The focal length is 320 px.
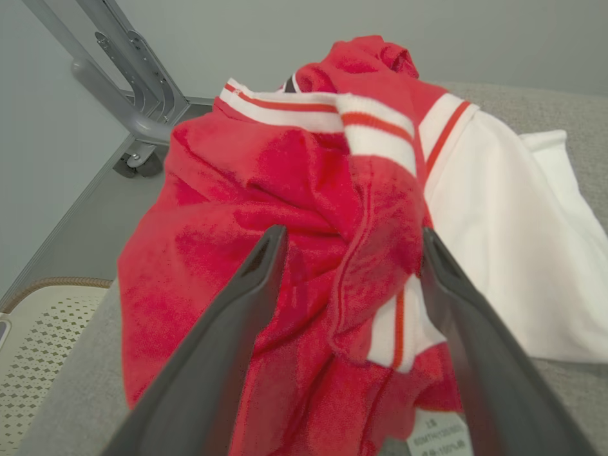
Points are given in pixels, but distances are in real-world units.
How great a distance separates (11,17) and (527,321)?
75.1cm

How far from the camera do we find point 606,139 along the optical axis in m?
0.145

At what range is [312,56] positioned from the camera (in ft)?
1.732

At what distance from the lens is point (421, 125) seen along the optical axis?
0.430ft

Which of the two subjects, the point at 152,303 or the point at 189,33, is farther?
the point at 189,33

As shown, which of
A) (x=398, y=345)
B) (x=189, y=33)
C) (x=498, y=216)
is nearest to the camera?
(x=398, y=345)

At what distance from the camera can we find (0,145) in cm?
52.9

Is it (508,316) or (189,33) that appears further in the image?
(189,33)

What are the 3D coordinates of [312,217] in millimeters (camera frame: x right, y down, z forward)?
(3, -4, 119)

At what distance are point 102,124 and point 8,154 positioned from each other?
170 mm

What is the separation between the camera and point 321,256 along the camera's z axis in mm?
113

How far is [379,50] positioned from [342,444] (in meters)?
0.197

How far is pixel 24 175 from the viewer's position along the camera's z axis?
1.872ft

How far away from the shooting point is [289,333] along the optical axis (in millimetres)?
107

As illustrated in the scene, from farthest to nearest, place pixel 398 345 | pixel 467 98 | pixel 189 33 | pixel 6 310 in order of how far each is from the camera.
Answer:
pixel 189 33, pixel 6 310, pixel 467 98, pixel 398 345

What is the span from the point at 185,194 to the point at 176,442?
0.344 feet

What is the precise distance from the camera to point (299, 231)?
0.118 m

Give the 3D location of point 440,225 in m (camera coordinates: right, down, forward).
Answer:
(0.053, -0.001, 0.117)

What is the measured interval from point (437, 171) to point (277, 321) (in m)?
0.087

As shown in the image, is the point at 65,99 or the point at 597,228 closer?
the point at 597,228

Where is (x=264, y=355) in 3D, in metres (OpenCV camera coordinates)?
(-0.013, 0.042, 0.106)

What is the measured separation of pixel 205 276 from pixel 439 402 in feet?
0.290

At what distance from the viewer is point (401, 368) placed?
9.3 centimetres
